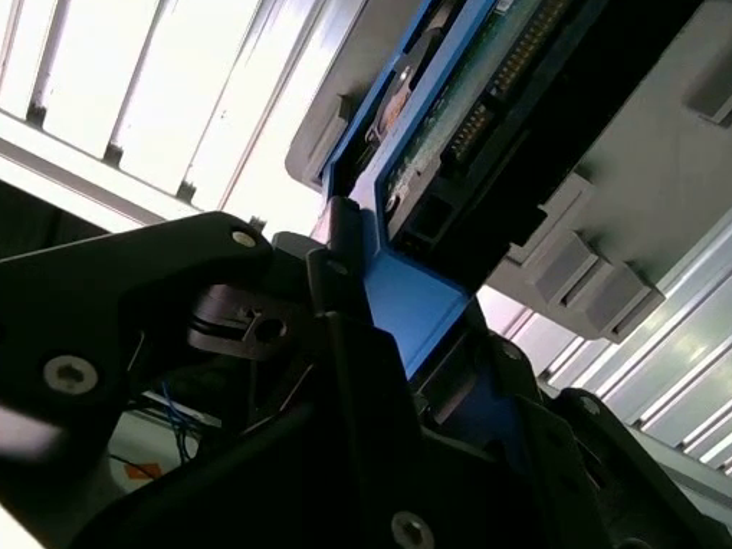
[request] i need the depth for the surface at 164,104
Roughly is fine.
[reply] 28 centimetres
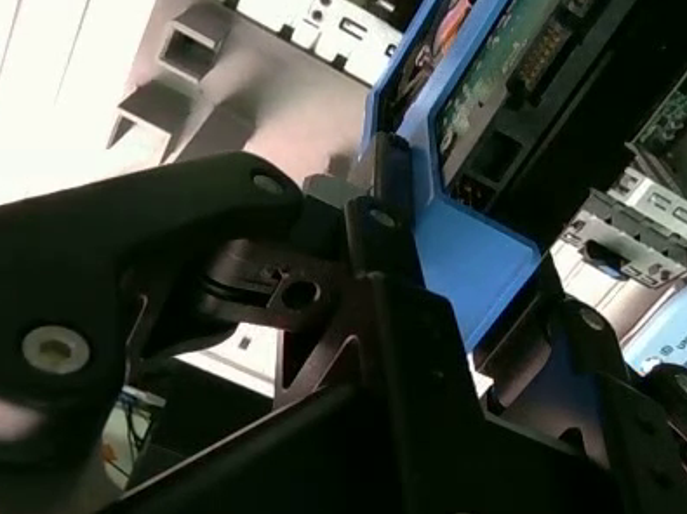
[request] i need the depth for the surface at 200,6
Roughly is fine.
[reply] 45 centimetres
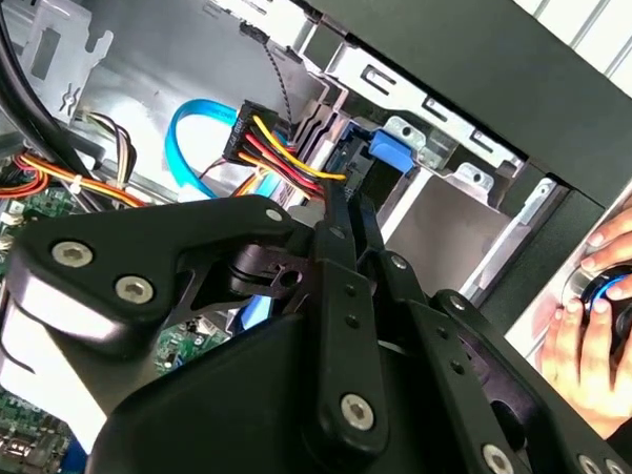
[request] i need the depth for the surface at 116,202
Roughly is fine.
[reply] 24 centimetres
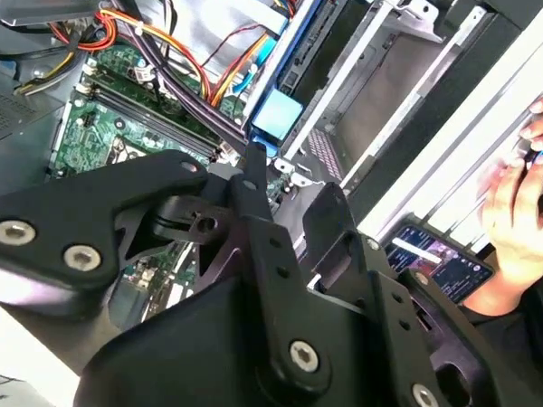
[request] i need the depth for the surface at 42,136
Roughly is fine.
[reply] 35 centimetres
